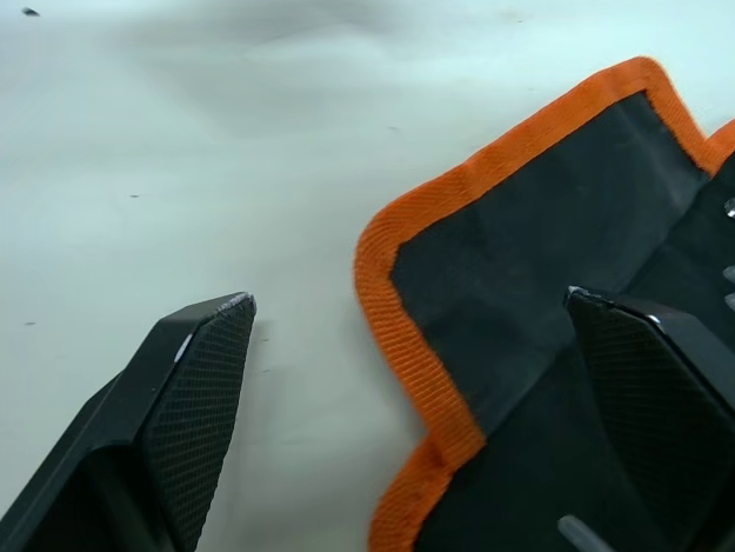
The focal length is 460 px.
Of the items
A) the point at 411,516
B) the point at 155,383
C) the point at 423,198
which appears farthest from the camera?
the point at 423,198

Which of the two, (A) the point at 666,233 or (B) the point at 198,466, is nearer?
(B) the point at 198,466

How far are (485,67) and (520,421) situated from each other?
0.130m

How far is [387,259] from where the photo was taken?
109mm

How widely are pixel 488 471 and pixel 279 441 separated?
4.4cm

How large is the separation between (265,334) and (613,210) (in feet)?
0.344

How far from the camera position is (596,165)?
5.50 inches

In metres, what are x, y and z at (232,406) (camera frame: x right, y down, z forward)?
(-0.025, 0.024, 0.087)

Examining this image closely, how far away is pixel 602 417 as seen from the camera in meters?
0.086

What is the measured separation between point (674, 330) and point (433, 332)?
47 millimetres

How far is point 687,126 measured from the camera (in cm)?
15.3

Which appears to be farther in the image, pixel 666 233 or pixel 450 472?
pixel 666 233

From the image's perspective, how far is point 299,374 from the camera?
0.351 ft

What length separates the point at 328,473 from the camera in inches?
3.79

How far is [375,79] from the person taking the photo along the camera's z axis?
0.157 m

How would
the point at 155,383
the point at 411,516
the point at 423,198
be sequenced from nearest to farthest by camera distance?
the point at 155,383 → the point at 411,516 → the point at 423,198

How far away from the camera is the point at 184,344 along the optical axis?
6.8 cm

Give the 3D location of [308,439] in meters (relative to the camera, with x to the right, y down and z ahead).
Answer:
(-0.013, 0.035, 0.100)

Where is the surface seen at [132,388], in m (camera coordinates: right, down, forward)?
(-0.032, 0.015, 0.062)

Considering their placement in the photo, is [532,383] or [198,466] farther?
[532,383]

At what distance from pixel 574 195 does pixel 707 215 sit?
0.048 metres

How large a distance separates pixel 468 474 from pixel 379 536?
2.1cm

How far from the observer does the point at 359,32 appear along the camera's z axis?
166 mm
